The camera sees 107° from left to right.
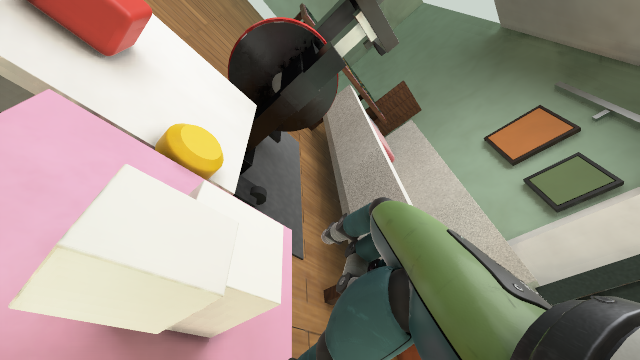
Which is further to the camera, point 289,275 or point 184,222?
point 289,275

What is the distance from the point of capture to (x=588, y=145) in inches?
78.19

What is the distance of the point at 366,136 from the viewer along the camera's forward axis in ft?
6.24

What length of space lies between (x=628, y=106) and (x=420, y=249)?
3155 mm

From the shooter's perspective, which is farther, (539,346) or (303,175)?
(303,175)

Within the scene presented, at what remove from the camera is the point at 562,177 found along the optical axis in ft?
6.32

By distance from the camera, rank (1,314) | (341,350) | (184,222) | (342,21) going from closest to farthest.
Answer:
(341,350)
(184,222)
(1,314)
(342,21)

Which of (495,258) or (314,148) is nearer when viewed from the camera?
(495,258)

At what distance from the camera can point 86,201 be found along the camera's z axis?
348 millimetres

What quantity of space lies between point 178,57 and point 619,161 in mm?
2920

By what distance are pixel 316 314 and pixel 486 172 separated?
7.244 ft

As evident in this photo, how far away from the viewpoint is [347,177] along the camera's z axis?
5.847 ft

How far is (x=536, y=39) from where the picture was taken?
2892mm

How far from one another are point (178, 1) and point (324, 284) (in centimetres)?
249.0

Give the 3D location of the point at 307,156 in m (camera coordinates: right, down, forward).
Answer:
(-0.122, -0.229, 2.334)

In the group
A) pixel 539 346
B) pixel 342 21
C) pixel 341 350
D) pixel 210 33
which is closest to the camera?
pixel 539 346

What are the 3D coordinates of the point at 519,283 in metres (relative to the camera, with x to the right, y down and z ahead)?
(0.064, 0.033, 0.077)

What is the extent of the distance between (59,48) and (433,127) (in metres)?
3.45

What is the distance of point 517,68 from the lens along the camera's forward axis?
2.85m

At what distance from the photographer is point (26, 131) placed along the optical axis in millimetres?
338

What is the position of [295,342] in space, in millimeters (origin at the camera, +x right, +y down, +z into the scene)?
(-108, 716, 1057)

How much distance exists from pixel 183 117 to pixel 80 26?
0.26 m

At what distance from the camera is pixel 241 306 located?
1.013 feet
